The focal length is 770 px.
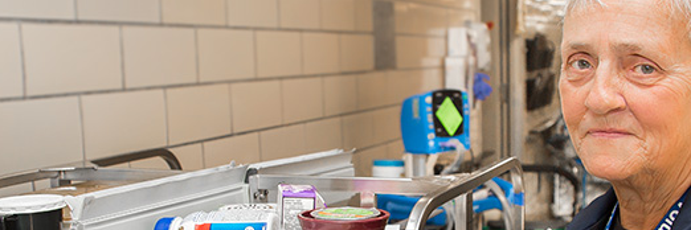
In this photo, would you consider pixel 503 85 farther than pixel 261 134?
Yes

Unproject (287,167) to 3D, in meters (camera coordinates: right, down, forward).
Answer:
(-0.12, 0.11, 1.66)

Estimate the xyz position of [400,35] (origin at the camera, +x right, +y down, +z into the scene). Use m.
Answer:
(0.30, -0.43, 4.12)

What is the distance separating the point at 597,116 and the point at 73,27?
147 centimetres

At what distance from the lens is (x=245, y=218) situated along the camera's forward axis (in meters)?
1.31

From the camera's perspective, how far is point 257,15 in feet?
9.45

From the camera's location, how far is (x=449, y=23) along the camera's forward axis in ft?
16.2

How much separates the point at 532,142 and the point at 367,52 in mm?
3693

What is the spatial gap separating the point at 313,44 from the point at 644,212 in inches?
86.9

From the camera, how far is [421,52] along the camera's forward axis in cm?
443

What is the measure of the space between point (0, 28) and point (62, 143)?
334 millimetres

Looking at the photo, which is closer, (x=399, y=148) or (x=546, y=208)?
(x=399, y=148)

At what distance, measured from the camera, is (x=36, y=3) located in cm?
198

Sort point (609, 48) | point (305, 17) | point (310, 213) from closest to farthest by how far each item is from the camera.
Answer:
point (609, 48) → point (310, 213) → point (305, 17)

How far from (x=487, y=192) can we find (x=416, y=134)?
1112mm

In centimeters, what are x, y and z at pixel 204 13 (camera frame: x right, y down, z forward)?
(-46, -33, 259)

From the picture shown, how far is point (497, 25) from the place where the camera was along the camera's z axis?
631 centimetres

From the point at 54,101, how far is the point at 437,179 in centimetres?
104

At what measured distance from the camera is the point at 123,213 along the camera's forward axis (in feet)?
4.27

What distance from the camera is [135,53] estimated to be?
90.8 inches

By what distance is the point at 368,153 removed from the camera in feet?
12.4

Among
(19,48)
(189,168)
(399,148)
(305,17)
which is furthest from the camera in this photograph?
(399,148)

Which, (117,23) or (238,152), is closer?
(117,23)
